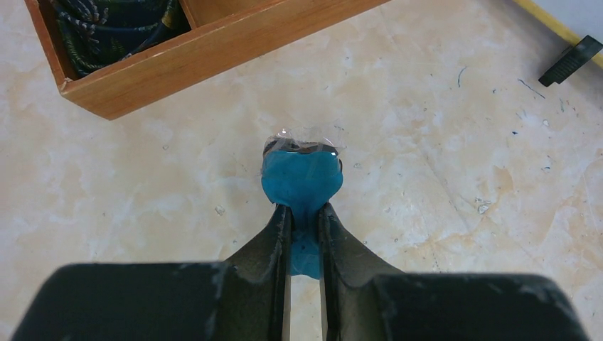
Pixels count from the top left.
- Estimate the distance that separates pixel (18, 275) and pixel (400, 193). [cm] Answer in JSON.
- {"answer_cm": 27.5}
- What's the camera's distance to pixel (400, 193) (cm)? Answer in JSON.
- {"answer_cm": 22.3}
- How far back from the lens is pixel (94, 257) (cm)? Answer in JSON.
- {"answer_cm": 21.4}
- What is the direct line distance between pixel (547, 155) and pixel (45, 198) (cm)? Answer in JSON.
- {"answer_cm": 37.1}
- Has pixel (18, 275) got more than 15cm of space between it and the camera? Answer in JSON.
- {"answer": true}
